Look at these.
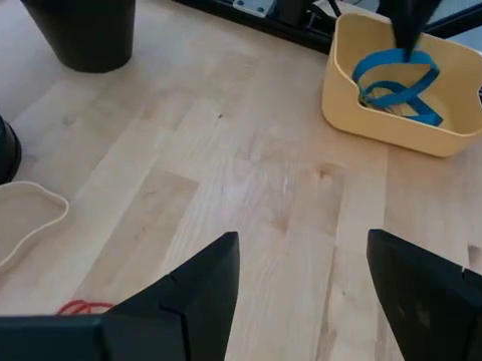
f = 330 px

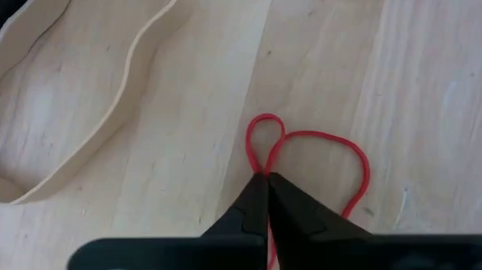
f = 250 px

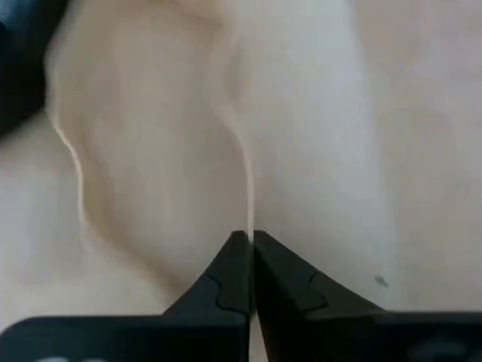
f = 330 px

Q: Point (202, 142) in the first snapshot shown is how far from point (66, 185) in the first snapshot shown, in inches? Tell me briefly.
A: 5.1 in or so.
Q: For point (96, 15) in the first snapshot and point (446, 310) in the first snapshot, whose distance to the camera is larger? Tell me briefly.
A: The more distant is point (96, 15) in the first snapshot.
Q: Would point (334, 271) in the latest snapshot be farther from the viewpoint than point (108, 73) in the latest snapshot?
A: no
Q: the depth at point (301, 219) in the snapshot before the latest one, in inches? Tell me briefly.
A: 2.6 in.
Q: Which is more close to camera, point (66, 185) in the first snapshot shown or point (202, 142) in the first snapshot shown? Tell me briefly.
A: point (66, 185) in the first snapshot shown
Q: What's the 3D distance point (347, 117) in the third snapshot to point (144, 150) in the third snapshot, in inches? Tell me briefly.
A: Straight line: 2.9 in.
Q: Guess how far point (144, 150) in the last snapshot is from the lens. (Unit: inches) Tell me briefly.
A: It's roughly 4.8 in from the lens.
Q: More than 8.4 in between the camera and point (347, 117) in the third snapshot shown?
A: no
